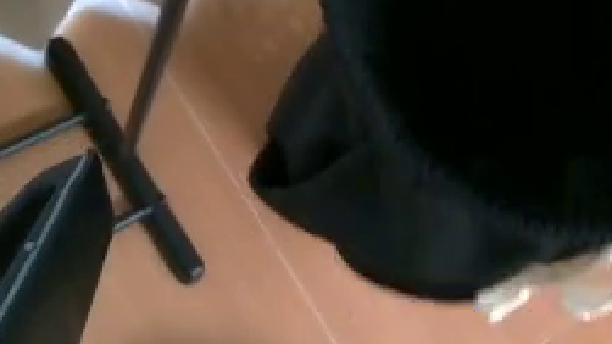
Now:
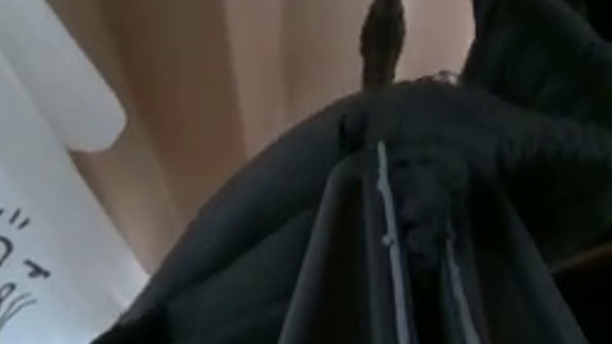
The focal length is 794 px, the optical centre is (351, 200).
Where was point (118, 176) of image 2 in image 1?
out of view
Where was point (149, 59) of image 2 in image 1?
out of view
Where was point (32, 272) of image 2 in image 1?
out of view
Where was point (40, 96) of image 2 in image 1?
out of view
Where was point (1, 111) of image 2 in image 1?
out of view
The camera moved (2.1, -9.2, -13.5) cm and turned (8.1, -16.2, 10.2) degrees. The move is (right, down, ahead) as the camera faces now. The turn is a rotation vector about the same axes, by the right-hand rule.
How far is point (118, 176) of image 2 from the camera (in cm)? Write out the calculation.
Same point in image 1: out of view, so can't triangulate
Estimated depth ≈ 93.2 cm
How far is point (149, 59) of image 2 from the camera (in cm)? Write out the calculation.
Same point in image 1: out of view, so can't triangulate
Estimated depth ≈ 83.1 cm
